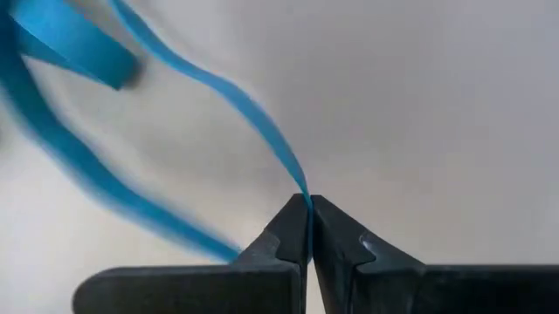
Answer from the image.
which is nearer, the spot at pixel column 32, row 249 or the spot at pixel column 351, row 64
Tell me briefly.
The spot at pixel column 351, row 64, I think.
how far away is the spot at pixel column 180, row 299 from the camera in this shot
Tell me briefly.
It's about 1.4 in away.
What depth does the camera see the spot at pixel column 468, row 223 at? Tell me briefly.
Depth: 5.4 in.
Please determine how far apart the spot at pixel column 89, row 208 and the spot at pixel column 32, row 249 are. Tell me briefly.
Just about 1.7 in.
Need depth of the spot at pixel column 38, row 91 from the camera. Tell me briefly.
That's 4.8 in.
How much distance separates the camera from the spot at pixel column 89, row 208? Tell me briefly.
5.4 in, roughly.
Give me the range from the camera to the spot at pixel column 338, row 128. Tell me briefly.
Its depth is about 4.9 in.
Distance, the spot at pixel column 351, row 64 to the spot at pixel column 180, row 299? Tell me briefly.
I get 4.2 in.
